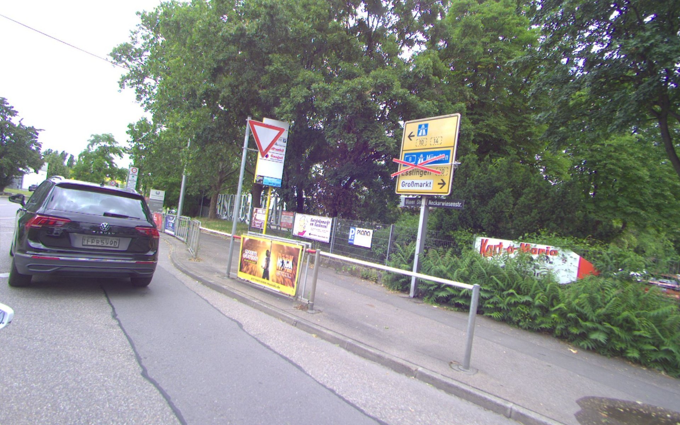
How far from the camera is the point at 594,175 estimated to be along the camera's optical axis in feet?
93.4

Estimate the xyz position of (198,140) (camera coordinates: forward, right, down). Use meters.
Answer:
(16.90, -6.91, -3.81)

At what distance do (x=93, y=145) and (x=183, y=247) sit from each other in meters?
65.8

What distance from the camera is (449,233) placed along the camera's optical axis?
26.8 ft

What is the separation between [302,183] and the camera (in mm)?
15368

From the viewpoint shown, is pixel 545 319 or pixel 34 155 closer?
pixel 545 319

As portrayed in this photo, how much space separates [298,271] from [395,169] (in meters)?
6.87

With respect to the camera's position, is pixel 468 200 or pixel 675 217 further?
pixel 675 217

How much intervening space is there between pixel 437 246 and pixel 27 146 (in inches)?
2334

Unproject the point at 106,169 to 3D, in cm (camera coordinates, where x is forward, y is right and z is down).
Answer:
(6721, -4519, -977)

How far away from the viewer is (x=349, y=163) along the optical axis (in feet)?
47.1

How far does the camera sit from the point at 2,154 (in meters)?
44.9

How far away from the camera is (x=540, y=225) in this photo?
7930mm

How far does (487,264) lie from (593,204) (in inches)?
1195

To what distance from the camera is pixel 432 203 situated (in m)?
8.09

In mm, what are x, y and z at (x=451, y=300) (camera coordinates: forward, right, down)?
(7864, 2459, 1707)

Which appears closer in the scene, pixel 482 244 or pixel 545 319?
pixel 545 319

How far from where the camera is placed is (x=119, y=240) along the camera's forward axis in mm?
5207

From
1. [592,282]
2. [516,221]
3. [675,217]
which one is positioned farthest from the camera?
[675,217]

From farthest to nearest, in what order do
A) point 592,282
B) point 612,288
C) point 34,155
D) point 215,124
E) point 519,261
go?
point 34,155
point 215,124
point 519,261
point 592,282
point 612,288

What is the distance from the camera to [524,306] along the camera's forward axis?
649cm

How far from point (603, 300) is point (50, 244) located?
8.12 metres

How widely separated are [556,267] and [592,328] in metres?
1.28
